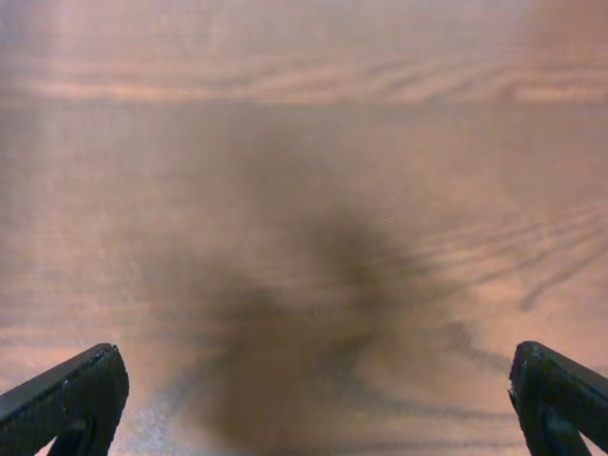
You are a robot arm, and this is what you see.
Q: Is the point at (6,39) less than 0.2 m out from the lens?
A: No.
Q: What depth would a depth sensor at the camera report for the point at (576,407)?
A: 0.072 m.
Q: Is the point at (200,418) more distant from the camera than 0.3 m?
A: No.
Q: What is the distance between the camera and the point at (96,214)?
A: 0.244 m.
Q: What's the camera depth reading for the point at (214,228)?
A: 0.250 m.
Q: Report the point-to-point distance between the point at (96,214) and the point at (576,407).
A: 0.246 m.
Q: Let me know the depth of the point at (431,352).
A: 0.231 m.
